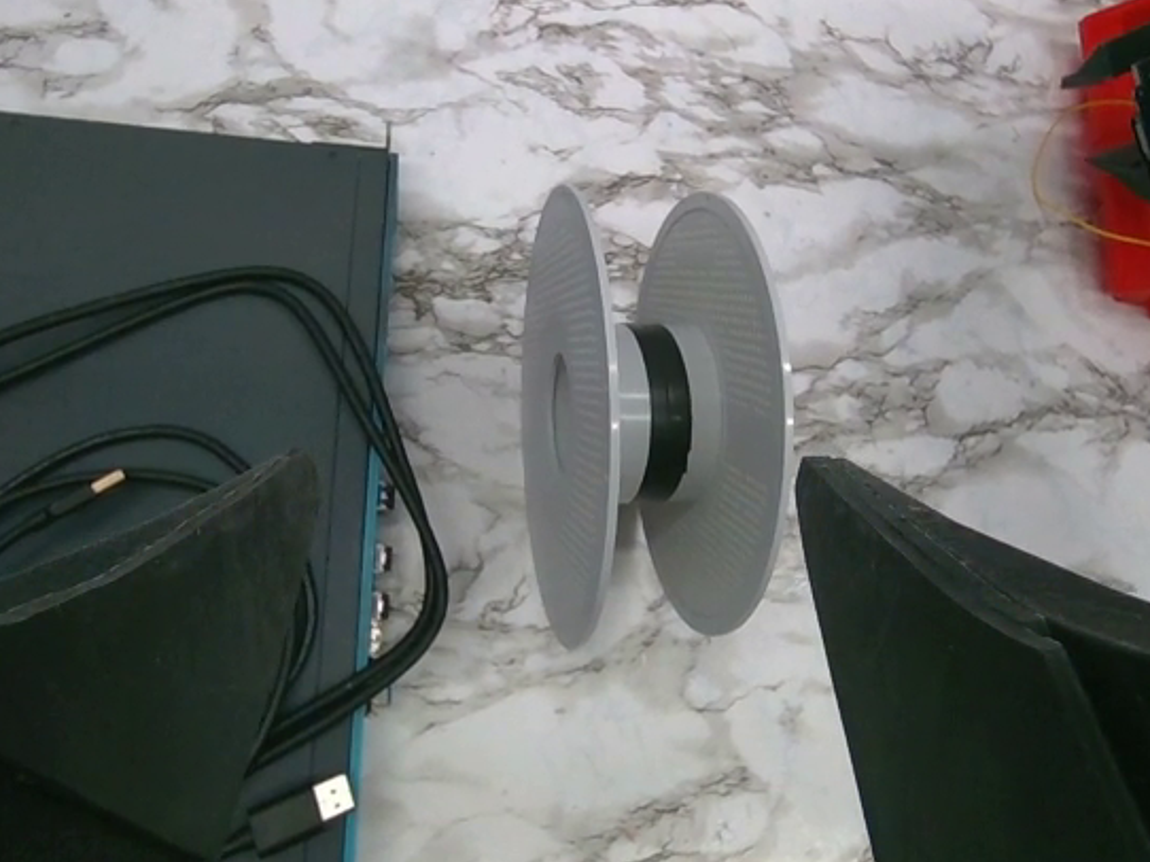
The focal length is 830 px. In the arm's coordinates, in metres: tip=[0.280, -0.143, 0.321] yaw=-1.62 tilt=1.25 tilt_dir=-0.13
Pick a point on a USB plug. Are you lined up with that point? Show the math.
USB plug: at (306, 812)
Spot straight below the gripper: (446, 620)
Offset right in the picture: about -0.055 m
Offset up in the picture: about -0.082 m
Picture right, in the arm's axes = (cos(yaw), sin(yaw)) = (cos(-1.62), sin(-1.62)) = (-0.049, -0.999)
Picture up, in the arm's axes = (-sin(yaw), cos(yaw)) = (0.999, -0.049)
Move = offset right * picture right + offset up * picture up = -0.055 * (-0.049, -0.999) + (-0.082) * (0.999, -0.049) = (-0.079, 0.059) m
New position = tip + move = (0.280, -0.143) + (-0.079, 0.059) = (0.201, -0.084) m
Length of the move = sqrt((-0.079)^2 + 0.059^2) = 0.099 m
Lined up (within 0.02 m)? 0.099 >= 0.02, so no
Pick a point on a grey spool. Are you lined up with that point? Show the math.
Grey spool: at (656, 419)
Spot straight below the gripper: (446, 620)
Offset right in the picture: about 0.072 m
Offset up in the picture: about 0.071 m
Picture right, in the arm's axes = (cos(yaw), sin(yaw)) = (cos(-1.62), sin(-1.62)) = (-0.049, -0.999)
Picture up, in the arm's axes = (-sin(yaw), cos(yaw)) = (0.999, -0.049)
Move = offset right * picture right + offset up * picture up = 0.072 * (-0.049, -0.999) + 0.071 * (0.999, -0.049) = (0.067, -0.075) m
New position = tip + move = (0.280, -0.143) + (0.067, -0.075) = (0.347, -0.218) m
Length of the move = sqrt(0.067^2 + (-0.075)^2) = 0.101 m
Lined up (within 0.02 m)? 0.101 >= 0.02, so no
